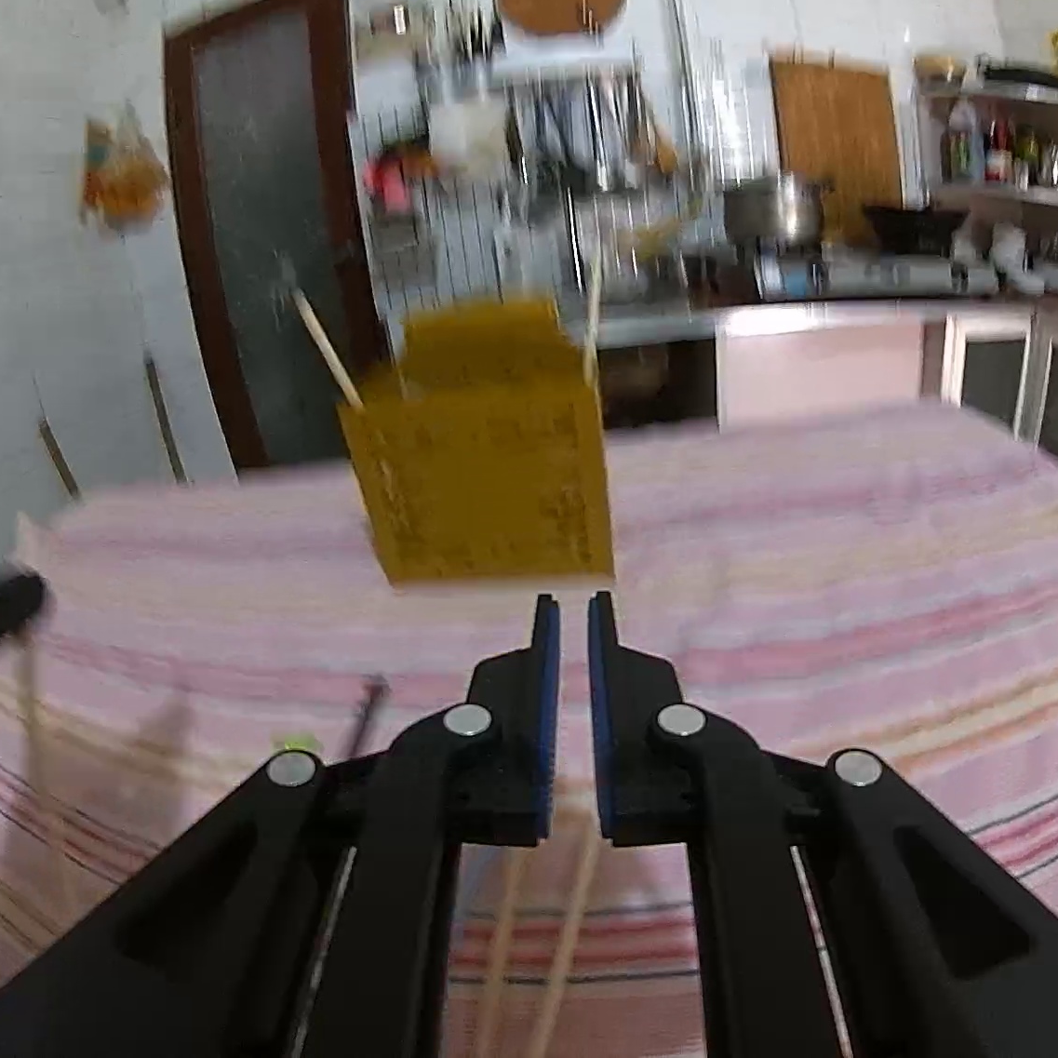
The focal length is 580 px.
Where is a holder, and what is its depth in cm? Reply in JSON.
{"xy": [483, 482], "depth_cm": 32.9}
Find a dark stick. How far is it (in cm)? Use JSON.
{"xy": [368, 714], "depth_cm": 26.1}
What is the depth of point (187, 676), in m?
0.282
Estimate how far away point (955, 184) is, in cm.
136.1
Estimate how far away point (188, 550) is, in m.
0.421
